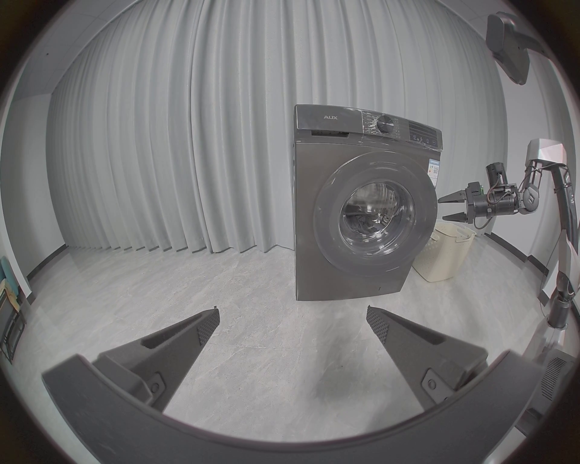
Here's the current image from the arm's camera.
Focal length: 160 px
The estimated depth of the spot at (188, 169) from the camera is 93.8 centimeters.
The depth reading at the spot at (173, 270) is 98.3 centimeters.
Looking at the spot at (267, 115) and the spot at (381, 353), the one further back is the spot at (267, 115).
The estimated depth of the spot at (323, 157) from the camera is 46.1 centimeters.
